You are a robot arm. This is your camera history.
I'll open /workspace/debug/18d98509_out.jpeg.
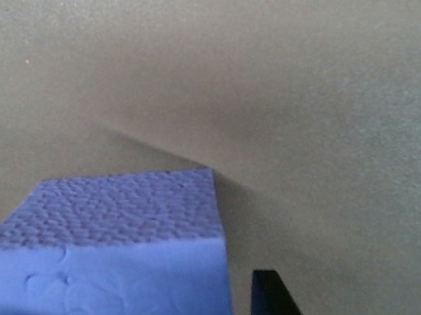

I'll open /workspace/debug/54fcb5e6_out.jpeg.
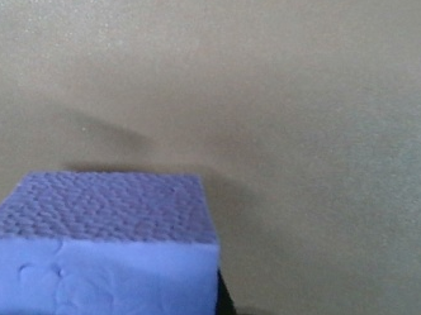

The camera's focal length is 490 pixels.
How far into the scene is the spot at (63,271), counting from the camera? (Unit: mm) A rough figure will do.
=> 113 mm
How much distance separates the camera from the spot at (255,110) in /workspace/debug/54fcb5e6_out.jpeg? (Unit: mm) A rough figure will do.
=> 200 mm
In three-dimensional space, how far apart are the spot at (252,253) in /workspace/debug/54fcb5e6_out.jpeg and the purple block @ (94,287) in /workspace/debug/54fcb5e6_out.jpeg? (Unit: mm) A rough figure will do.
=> 108 mm
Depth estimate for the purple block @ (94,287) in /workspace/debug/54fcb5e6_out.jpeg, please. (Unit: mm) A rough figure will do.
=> 115 mm
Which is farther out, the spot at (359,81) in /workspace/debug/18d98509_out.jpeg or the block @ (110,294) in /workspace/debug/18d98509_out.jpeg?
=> the spot at (359,81) in /workspace/debug/18d98509_out.jpeg
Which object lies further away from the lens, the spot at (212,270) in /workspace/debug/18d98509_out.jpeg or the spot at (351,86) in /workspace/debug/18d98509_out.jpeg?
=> the spot at (351,86) in /workspace/debug/18d98509_out.jpeg
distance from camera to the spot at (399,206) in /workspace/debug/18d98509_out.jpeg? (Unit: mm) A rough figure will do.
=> 178 mm
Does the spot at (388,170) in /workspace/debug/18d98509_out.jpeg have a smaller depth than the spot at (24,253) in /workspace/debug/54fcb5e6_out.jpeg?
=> no
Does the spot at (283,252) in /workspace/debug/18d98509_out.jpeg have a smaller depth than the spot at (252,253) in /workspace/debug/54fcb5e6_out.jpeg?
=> yes
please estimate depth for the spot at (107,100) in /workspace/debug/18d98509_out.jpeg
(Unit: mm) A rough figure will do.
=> 162 mm
